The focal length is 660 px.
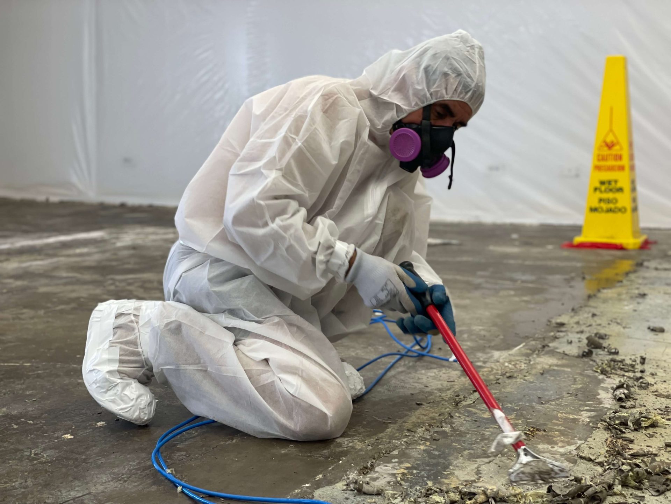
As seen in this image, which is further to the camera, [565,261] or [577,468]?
[565,261]

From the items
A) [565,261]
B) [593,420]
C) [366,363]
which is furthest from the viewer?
[565,261]

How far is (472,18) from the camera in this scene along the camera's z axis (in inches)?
256

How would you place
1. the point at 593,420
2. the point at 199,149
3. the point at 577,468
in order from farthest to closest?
1. the point at 199,149
2. the point at 593,420
3. the point at 577,468

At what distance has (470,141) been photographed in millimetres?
6734

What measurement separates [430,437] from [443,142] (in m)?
0.73

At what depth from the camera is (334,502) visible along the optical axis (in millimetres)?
1256

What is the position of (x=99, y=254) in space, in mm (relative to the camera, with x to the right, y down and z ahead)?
(-1624, 16, 4566)

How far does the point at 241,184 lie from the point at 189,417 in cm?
63

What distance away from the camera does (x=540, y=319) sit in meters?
2.78

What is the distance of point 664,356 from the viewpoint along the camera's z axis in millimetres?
2234

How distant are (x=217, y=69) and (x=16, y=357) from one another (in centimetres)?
622

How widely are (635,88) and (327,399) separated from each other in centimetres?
553

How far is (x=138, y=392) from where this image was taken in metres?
1.64

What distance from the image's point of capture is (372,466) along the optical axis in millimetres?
1419

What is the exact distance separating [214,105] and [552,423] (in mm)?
6967

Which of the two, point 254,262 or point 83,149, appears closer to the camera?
point 254,262

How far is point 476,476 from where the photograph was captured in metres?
1.37

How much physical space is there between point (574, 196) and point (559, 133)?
612 mm

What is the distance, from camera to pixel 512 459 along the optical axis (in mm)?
1444

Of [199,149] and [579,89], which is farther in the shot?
[199,149]

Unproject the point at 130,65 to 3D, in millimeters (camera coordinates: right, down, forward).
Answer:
(-2611, -2371, 8453)

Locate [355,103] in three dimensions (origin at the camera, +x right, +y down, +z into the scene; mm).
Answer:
(51, -381, 1706)
